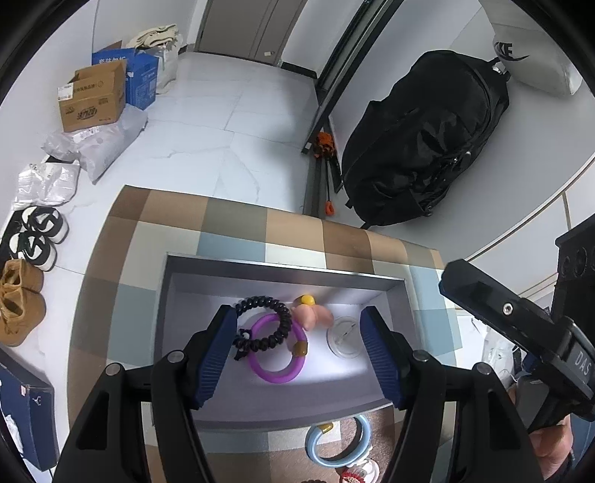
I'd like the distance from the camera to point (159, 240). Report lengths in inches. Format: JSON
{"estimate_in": 7.0}

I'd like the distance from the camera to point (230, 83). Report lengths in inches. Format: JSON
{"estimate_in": 49.2}

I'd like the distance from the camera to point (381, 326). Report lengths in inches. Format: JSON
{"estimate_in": 3.5}

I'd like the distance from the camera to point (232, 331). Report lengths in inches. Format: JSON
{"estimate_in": 3.9}

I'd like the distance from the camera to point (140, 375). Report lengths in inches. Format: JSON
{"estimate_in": 2.4}

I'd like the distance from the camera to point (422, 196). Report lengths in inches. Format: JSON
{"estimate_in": 15.6}

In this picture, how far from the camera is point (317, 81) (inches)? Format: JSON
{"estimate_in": 67.9}

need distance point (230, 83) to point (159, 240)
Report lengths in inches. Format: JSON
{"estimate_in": 61.0}

